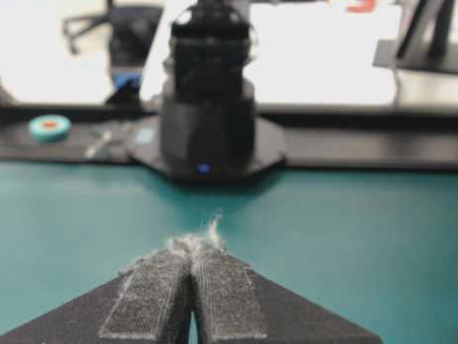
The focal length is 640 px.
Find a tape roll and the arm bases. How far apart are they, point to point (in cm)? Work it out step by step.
Tape roll: at (47, 127), depth ≈ 87.9 cm
Arm bases: at (208, 116), depth ≈ 75.0 cm
Difference across the image ≈ 21.9 cm
Depth difference = 87.9 - 75.0 = 12.9 cm
Total distance = √(difference across the image² + depth difference²) = √(21.9² + 12.9²) = 25.4 cm
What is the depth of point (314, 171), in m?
0.815
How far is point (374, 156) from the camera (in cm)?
84.6
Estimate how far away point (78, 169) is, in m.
0.797
